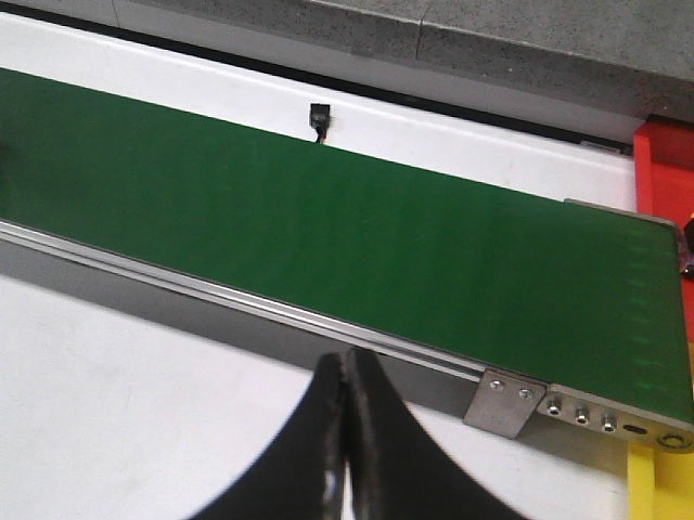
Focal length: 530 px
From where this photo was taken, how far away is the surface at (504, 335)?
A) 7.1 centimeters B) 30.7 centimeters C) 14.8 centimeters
B) 30.7 centimeters

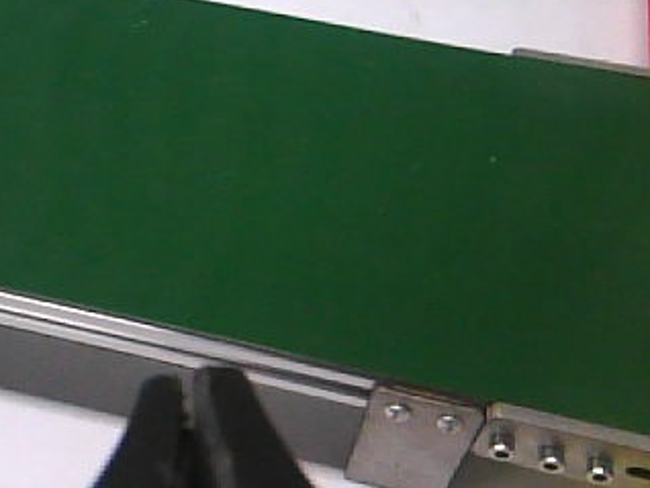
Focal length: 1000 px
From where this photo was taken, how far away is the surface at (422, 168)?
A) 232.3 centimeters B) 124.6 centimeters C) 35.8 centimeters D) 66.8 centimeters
C) 35.8 centimeters

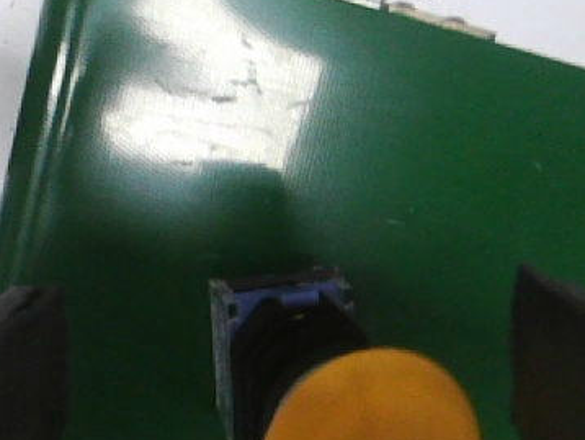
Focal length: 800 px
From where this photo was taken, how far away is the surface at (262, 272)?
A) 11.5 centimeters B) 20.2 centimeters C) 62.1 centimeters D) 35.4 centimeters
B) 20.2 centimeters

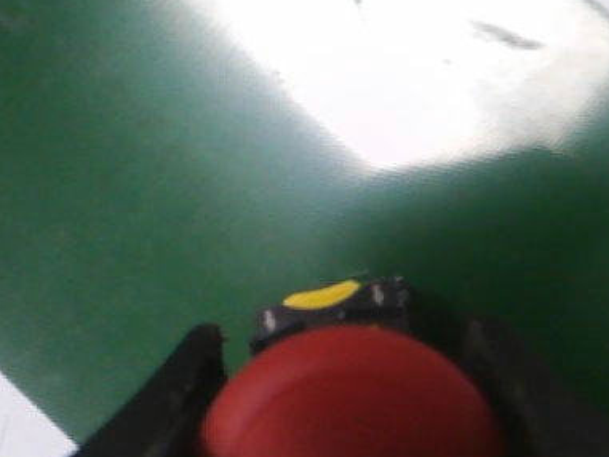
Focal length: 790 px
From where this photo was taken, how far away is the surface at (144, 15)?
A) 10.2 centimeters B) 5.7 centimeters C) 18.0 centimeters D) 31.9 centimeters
C) 18.0 centimeters

